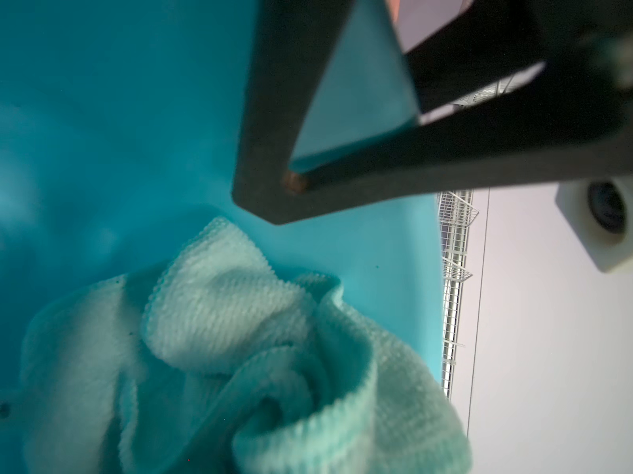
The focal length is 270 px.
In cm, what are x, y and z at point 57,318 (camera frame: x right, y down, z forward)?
(-10.0, 3.0, 9.7)

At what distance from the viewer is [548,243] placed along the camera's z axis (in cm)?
56.6

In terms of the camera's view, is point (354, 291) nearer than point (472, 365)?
Yes

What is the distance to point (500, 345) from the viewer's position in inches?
21.28

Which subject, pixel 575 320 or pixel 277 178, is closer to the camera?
pixel 277 178

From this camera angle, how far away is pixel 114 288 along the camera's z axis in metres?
0.10

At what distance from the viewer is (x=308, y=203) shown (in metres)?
0.07

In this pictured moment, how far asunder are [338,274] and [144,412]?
0.08 m

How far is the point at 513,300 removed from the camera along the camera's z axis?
0.56 meters

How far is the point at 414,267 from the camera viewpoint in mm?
85

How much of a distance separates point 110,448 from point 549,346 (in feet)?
2.23

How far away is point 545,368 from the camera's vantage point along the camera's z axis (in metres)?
0.52

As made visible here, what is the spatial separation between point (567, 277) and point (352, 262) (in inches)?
26.08

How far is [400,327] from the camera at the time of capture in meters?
0.09

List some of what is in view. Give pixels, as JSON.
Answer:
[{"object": "pale mint cloth", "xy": [249, 349]}]

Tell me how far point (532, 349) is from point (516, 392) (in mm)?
80

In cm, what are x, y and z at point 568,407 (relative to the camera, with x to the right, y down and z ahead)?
(44.0, 27.9, 49.9)

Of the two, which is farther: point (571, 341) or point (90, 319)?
point (571, 341)
